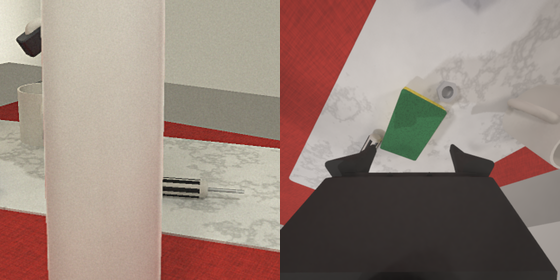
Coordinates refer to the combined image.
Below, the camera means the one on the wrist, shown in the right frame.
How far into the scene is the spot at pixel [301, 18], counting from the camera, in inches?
Looking through the camera, the spot at pixel [301, 18] is about 4.8 in away.
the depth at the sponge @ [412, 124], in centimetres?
From where the picture was taken, the sponge @ [412, 124] is about 16.2 cm away.
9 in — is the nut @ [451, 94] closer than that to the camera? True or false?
True
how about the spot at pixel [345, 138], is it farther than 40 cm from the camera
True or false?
False
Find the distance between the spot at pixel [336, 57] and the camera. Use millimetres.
The spot at pixel [336, 57] sits 142 mm from the camera.
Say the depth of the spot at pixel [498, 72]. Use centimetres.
The spot at pixel [498, 72] sits 15.0 cm from the camera.
